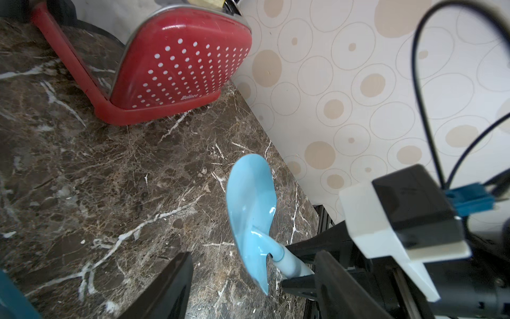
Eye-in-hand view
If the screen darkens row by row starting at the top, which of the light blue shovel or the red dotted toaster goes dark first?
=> the red dotted toaster
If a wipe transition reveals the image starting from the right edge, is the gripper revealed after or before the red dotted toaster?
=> before
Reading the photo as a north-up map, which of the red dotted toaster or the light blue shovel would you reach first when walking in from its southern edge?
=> the light blue shovel
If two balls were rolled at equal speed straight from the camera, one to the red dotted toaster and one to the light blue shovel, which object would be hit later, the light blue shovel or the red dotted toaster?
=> the red dotted toaster
